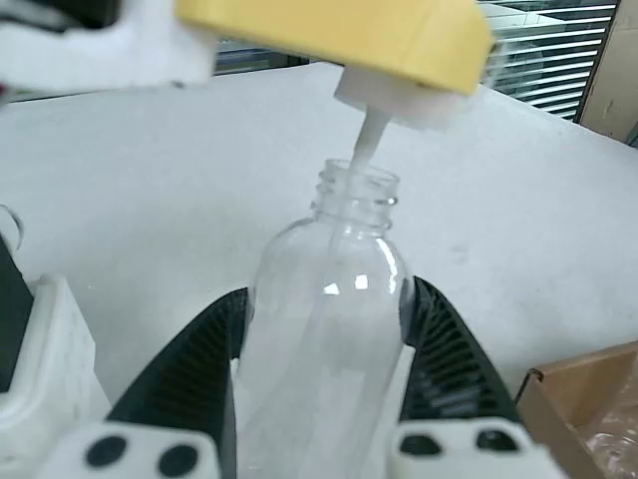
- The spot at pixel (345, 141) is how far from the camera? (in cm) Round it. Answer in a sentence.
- The spot at pixel (345, 141) has a depth from the camera of 44 cm.
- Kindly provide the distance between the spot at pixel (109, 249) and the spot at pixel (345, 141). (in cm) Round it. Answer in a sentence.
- The distance separating the spot at pixel (109, 249) and the spot at pixel (345, 141) is roughly 24 cm.
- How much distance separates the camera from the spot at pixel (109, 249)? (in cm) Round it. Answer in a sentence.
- The camera is separated from the spot at pixel (109, 249) by 29 cm.
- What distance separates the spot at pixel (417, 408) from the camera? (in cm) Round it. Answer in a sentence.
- The camera sees the spot at pixel (417, 408) at a depth of 9 cm.
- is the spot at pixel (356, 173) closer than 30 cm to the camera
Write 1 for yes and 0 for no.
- 1
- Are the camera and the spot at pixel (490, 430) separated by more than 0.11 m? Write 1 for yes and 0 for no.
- 0
